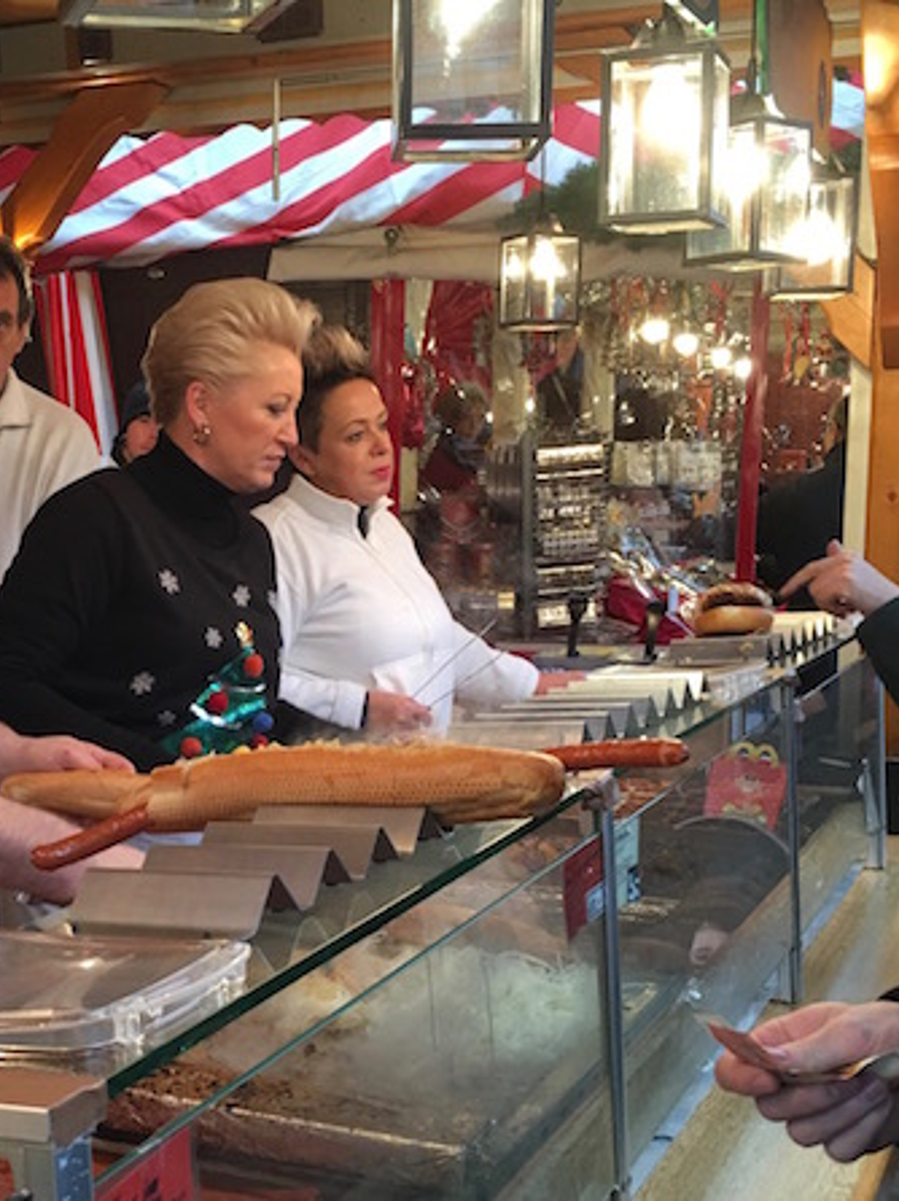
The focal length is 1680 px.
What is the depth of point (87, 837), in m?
1.526
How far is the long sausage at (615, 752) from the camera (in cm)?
172.7
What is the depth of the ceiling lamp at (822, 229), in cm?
499.2
